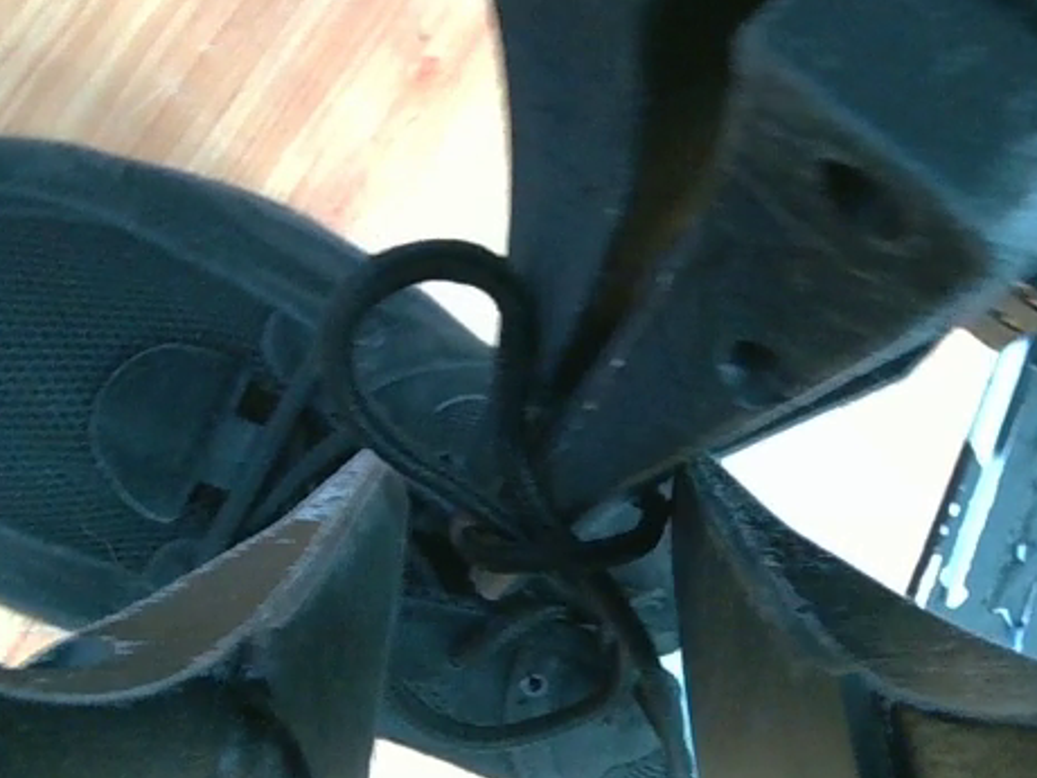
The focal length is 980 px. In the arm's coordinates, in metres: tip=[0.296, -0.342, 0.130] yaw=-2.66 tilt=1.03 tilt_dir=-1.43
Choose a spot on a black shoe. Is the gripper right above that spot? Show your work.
Black shoe: pixel (14, 316)
Where the gripper would land: (538, 464)
Offset right in the image ≈ -0.071 m
Offset up in the image ≈ 0.022 m
Image right, in the arm's axes = (cos(yaw), sin(yaw)) = (cos(-2.66), sin(-2.66)) = (-0.886, -0.463)
Image up, in the arm's axes = (-sin(yaw), cos(yaw)) = (0.463, -0.886)
Move = offset right × image right + offset up × image up = -0.071 × (-0.886, -0.463) + 0.022 × (0.463, -0.886) = (0.073, 0.013) m
Goal = tip + move = (0.296, -0.342) + (0.073, 0.013) = (0.369, -0.329) m
Length of the move = √(0.073² + 0.013²) = 0.074 m
Lined up (within 0.02 m)? 0.074 ≥ 0.02, so no
